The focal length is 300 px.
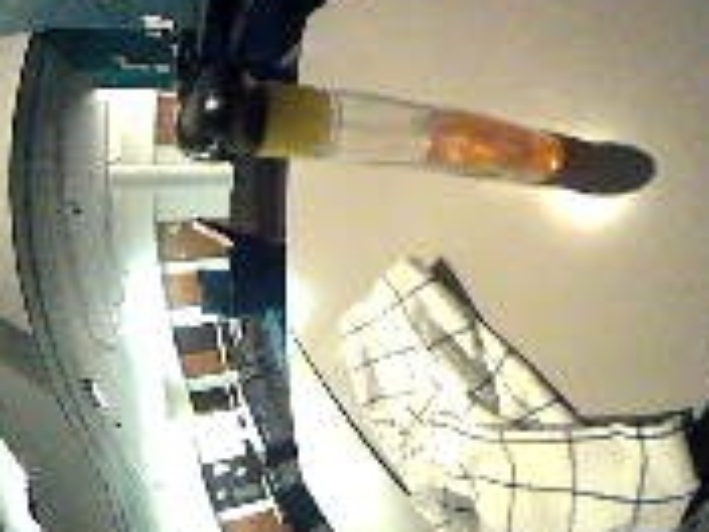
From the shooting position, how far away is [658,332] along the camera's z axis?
0.427 ft

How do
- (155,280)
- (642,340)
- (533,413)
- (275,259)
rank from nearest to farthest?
(642,340), (533,413), (275,259), (155,280)

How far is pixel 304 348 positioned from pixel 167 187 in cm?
506.3

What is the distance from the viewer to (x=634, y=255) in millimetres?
141

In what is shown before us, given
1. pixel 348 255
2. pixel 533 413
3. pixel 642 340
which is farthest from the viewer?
pixel 348 255

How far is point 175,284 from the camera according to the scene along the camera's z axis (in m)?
5.030

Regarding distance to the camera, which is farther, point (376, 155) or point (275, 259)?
point (275, 259)

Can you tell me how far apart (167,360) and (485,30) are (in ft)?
20.317

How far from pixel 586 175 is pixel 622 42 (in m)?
0.100

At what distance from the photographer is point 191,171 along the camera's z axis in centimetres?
469.9

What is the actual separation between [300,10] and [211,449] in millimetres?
6230

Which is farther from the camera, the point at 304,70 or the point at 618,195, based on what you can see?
the point at 304,70

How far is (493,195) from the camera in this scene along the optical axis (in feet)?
0.775

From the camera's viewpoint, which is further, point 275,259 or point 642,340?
point 275,259

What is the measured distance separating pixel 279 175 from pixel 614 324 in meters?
3.966

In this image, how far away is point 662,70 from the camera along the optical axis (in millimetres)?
96

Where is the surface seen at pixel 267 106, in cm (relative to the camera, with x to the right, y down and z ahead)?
(-3.4, -5.7, 10.2)

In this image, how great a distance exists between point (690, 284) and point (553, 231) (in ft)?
0.341

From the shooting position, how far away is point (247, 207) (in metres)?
5.419

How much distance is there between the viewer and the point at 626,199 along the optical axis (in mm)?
140

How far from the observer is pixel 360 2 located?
386mm

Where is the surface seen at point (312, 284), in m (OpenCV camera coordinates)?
(-0.092, 0.040, 0.667)

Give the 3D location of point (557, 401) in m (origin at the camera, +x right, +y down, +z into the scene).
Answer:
(0.154, 0.114, 0.198)
